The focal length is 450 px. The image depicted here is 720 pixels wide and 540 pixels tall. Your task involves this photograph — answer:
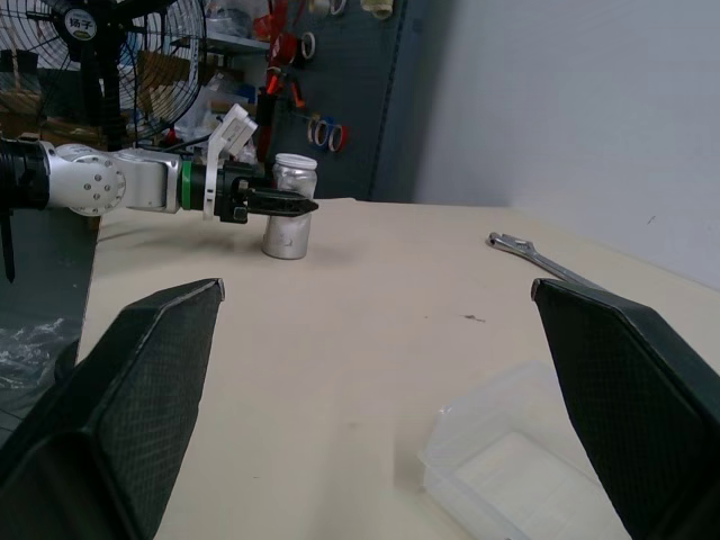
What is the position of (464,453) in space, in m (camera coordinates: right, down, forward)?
(0.067, 0.114, 0.268)

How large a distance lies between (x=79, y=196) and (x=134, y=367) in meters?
0.38

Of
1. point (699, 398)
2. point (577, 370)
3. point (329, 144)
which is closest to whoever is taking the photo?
point (699, 398)

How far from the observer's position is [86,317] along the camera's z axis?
33.4 centimetres

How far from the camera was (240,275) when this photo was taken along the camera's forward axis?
440mm

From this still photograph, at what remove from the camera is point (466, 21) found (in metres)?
0.97

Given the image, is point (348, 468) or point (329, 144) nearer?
point (348, 468)

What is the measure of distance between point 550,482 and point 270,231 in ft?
1.13

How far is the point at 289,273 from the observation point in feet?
1.51

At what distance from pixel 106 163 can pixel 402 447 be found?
1.115ft

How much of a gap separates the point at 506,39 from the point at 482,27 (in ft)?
0.25

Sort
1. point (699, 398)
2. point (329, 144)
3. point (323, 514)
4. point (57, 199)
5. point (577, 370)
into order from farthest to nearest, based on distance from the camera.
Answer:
1. point (329, 144)
2. point (57, 199)
3. point (323, 514)
4. point (577, 370)
5. point (699, 398)

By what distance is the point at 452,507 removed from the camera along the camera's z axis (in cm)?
22.9

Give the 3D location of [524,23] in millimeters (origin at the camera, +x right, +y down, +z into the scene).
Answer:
(332, -474, 857)

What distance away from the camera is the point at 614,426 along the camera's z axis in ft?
0.23

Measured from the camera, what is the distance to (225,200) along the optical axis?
43.2 cm

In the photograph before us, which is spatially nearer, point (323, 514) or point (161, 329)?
point (161, 329)

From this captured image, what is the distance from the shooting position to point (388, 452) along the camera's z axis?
26.0 centimetres

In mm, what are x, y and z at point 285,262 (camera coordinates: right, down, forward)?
(-75, -5, 485)

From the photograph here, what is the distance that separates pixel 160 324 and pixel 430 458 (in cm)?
21.9

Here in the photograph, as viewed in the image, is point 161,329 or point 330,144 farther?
point 330,144

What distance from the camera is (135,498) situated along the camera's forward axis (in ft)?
0.20

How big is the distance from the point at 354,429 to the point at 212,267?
244mm
